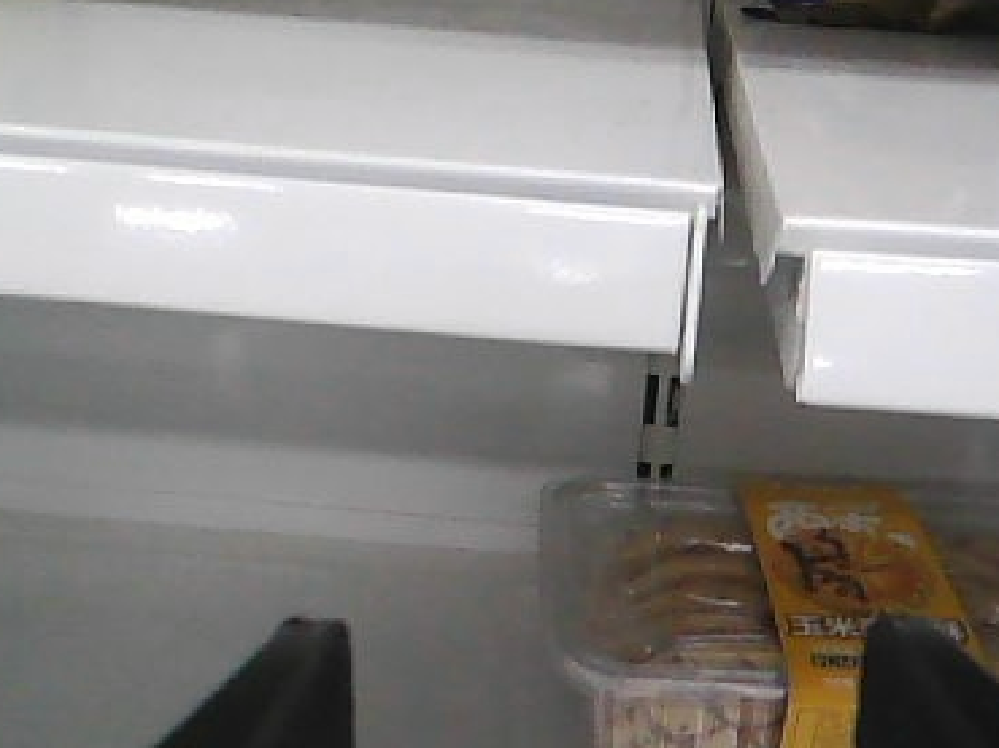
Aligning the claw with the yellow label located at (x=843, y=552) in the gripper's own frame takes 4.0 inches right and 7.5 inches down.
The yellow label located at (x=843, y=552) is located 17.1 inches from the end effector's fingertips.
